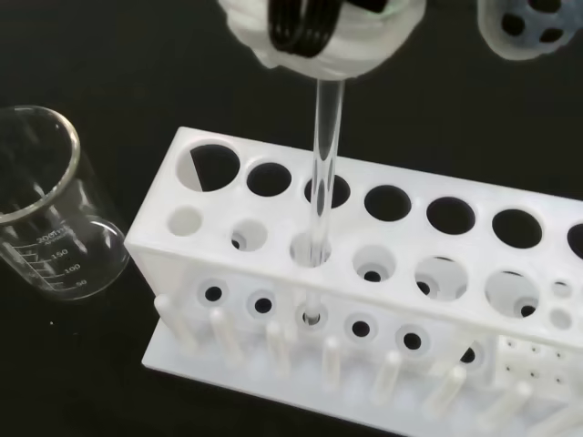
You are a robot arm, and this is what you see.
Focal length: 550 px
nearer of the surface at [486, 315] and the surface at [310, 93] = the surface at [486, 315]
nearer of the surface at [271, 338] and the surface at [25, 155] = the surface at [271, 338]
depth to the surface at [193, 83] = 417 millimeters
the surface at [260, 69] camera range = 423 millimeters
